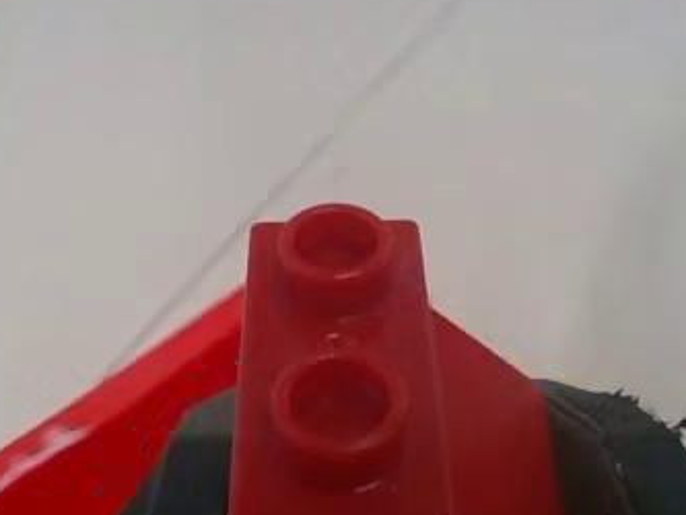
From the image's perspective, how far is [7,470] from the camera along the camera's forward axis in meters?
0.157

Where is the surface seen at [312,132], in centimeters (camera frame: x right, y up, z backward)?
(-1.5, 5.9, -39.6)

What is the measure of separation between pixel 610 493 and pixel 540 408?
0.018 metres

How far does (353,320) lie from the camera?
0.245 ft

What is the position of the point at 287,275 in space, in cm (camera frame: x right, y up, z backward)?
(-0.5, -0.2, -7.5)

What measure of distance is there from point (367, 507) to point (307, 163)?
1.057 ft

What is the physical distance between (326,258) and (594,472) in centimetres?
3.1

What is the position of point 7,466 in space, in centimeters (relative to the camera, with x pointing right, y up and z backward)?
(-6.7, -4.2, -15.7)

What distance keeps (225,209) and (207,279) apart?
0.148 ft

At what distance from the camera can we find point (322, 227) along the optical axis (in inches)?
3.11

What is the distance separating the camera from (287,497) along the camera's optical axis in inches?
2.41

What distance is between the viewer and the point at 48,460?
0.524 ft

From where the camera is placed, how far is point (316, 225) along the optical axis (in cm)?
7.9

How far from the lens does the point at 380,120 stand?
40.7 centimetres

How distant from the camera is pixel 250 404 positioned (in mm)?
68

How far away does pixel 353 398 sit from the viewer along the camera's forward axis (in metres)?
0.066
